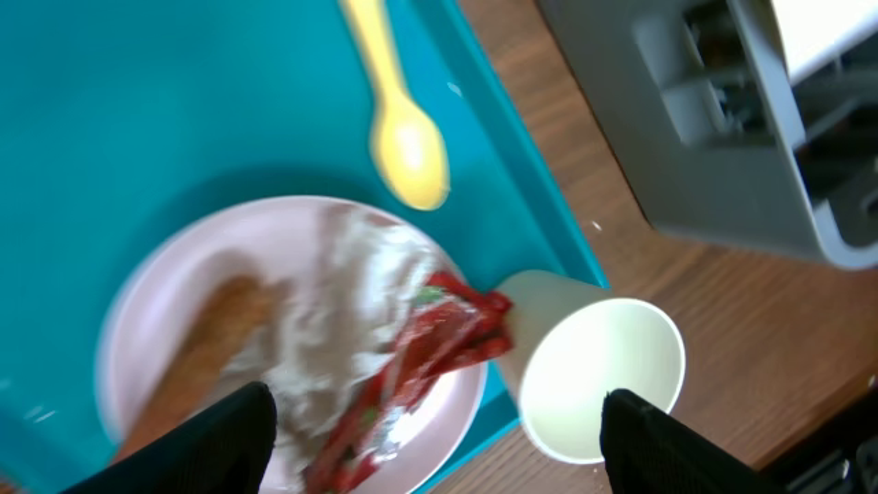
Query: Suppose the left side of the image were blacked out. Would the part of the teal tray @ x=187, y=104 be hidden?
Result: yes
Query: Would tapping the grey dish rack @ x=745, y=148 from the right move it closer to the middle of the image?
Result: yes
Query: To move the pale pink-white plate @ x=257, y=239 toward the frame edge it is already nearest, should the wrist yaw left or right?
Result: right
